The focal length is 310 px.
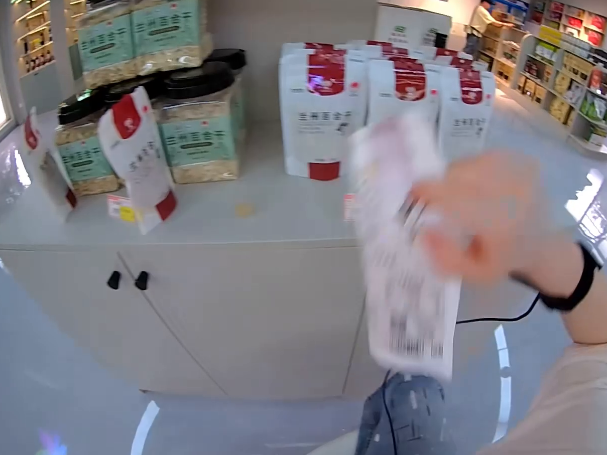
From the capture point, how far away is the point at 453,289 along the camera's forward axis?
19.0cm

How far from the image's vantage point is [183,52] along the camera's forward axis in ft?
1.345

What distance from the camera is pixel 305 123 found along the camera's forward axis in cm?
45.5

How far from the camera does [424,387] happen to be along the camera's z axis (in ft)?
2.054

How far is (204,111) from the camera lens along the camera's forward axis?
1.403ft

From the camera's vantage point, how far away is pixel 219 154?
0.472 m

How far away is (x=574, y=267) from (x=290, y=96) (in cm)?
41.9

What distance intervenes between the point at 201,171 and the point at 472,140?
483 mm

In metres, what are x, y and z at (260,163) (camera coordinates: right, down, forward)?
(-0.080, -0.116, 0.556)

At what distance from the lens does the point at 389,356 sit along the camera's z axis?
239 mm

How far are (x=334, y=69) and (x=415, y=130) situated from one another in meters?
0.165

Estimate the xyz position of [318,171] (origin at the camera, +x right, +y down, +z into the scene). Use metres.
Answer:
(0.024, -0.091, 0.502)

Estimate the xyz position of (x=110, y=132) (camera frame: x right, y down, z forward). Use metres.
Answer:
(-0.240, -0.111, 0.309)

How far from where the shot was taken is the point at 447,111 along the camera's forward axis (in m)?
0.449

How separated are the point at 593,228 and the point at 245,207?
667.8cm

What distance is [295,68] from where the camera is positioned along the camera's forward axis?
1.351 feet
